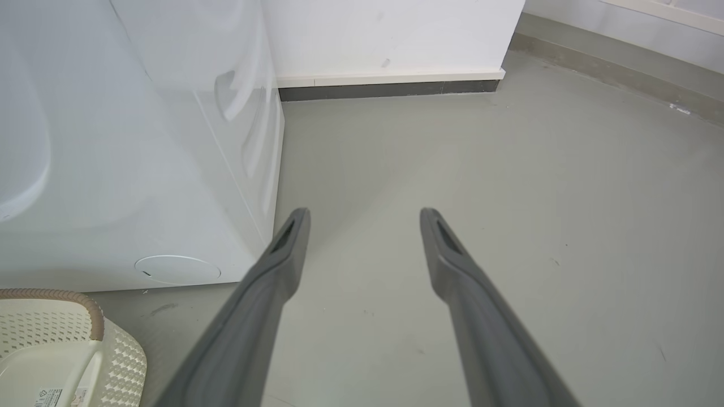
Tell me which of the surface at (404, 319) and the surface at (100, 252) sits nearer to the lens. the surface at (100, 252)
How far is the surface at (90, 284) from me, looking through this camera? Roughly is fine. about 42 centimetres
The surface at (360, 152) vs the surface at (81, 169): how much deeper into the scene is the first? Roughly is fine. about 48 centimetres
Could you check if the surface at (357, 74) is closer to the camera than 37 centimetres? no
